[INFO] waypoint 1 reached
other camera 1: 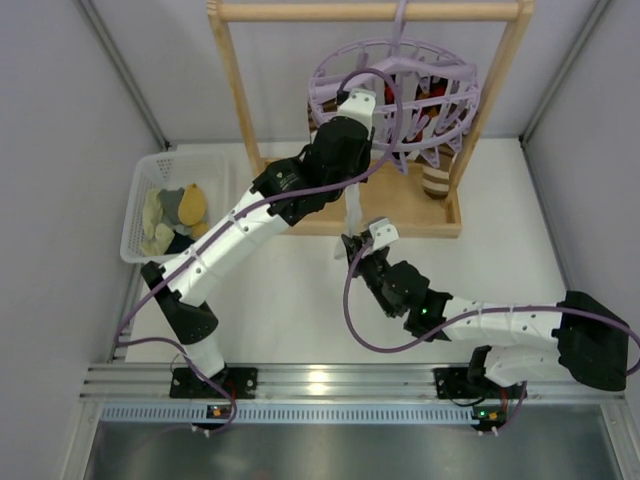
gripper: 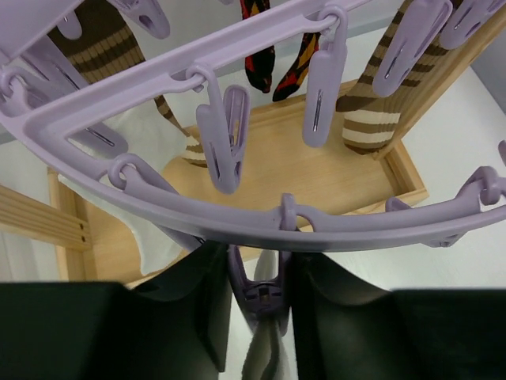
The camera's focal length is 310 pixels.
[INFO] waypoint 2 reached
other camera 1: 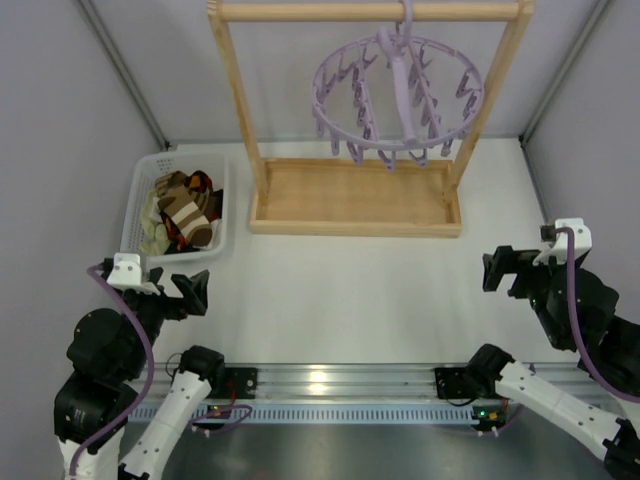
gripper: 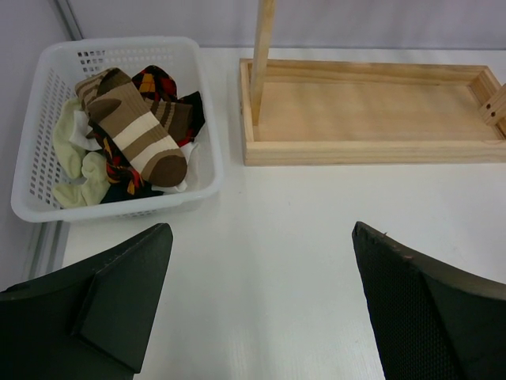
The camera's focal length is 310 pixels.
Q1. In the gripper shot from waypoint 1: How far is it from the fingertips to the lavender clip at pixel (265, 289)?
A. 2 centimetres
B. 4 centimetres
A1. B. 4 centimetres

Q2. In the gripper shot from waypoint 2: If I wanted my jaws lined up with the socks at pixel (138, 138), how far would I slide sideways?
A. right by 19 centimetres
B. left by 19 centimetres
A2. B. left by 19 centimetres

